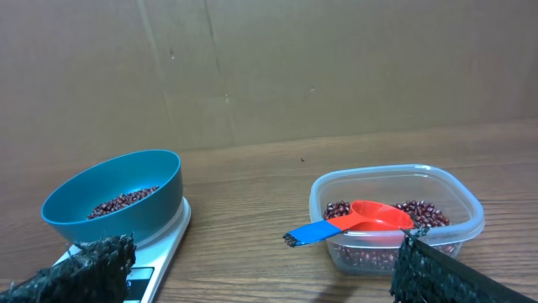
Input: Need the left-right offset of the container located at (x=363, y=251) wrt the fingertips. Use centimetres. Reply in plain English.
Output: I'd say 9.1 centimeters right.
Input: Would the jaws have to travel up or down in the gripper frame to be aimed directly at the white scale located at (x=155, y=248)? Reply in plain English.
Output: You'd move down.
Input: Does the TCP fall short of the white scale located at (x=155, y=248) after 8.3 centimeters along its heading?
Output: yes
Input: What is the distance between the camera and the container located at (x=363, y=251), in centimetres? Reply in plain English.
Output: Roughly 25.7 centimeters from the viewpoint.
